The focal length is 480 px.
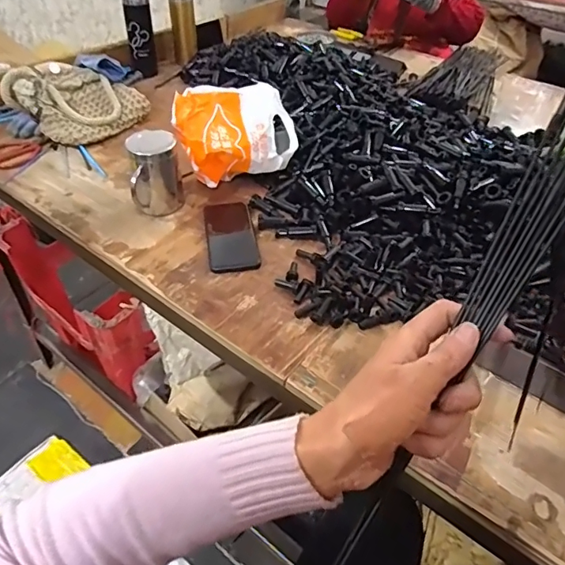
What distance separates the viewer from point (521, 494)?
0.488 metres

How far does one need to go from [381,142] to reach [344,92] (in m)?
0.215

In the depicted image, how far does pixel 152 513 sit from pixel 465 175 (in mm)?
664

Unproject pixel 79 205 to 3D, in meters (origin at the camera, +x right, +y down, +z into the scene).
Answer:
(-0.342, -0.132, 0.797)

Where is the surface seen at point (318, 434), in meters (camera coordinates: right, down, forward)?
(0.021, 0.087, 0.289)

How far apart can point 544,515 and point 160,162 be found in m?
0.654

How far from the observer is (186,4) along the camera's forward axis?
1138 mm

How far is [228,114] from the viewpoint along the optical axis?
783 mm

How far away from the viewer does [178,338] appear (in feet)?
3.085

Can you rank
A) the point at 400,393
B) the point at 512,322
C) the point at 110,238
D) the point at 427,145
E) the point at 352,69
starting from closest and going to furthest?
the point at 400,393 → the point at 512,322 → the point at 110,238 → the point at 427,145 → the point at 352,69

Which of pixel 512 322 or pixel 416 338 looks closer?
pixel 416 338

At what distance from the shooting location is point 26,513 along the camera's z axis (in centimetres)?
33.8

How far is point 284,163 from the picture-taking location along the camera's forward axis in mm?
803

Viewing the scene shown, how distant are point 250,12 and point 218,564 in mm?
1466

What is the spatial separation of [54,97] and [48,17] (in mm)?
1734

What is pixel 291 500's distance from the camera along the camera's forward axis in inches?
11.84

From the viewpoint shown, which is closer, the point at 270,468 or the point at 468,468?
the point at 270,468

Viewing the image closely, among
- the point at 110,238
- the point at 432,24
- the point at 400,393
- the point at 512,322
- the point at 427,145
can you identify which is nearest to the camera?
the point at 400,393

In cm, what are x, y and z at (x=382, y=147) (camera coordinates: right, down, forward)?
(17.9, -24.5, 84.2)

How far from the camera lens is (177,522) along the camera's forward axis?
0.318m

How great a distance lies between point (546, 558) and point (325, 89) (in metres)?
0.866

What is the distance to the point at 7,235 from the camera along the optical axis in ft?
3.446

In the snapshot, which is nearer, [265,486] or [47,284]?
[265,486]
